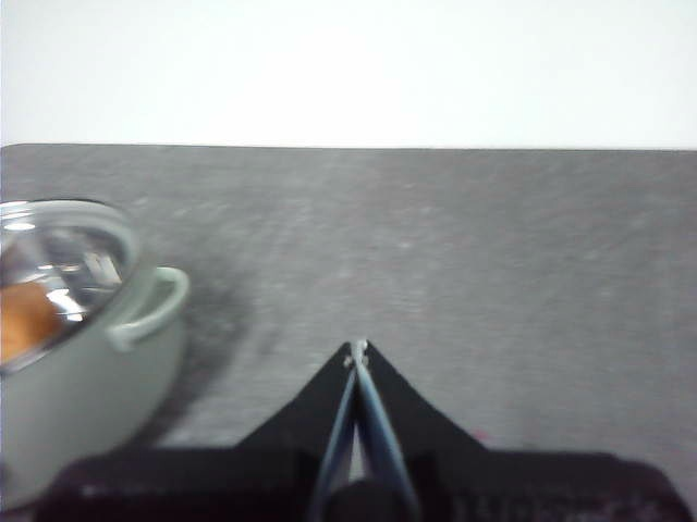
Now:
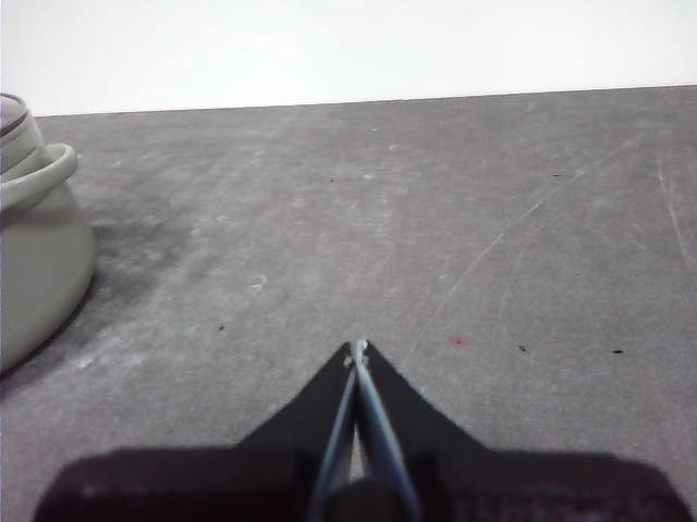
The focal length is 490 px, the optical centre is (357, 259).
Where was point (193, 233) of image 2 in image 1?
[257, 302]
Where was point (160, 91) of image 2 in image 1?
[210, 130]
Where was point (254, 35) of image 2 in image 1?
[299, 86]
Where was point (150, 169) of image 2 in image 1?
[211, 222]
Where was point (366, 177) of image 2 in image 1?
[403, 246]
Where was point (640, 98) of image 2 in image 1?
[657, 163]
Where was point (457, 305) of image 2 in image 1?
[482, 398]
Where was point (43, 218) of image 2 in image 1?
[157, 327]
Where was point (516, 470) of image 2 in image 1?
on the gripper
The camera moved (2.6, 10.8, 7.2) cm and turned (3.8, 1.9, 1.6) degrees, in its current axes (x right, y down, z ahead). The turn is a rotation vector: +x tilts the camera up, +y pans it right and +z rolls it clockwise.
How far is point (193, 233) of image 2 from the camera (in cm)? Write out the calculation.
Same point in image 1: (257, 302)
Lens distortion: small
Without the rotation = (257, 302) rotated by (-3.8, -1.9, -1.6) degrees = (241, 338)
Parallax in y = 338 - 233 = 105 px
Pixels from centre = 338 - 259 = 79 px
Depth = (focal length * move down - pixels from centre * move ahead) / parallax = (490 * 10.8 - 79 * 7.2) / 105 = (5292 - 568.8) / 105 = 4723.2 / 105 = 45.0 cm
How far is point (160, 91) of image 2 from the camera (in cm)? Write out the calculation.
Same point in image 1: (210, 130)
Lens distortion: small
Without the rotation = (210, 130) rotated by (-3.8, -1.9, -1.6) degrees = (191, 167)
Parallax in y = 167 - 91 = 76 px
Pixels from centre = 167 - 259 = -92 px
Depth = (focal length * move down - pixels from centre * move ahead) / parallax = (490 * 10.8 - (-92) * 7.2) / 76 = (5292 - (-662.4)) / 76 = 5954.4 / 76 = 78.3 cm
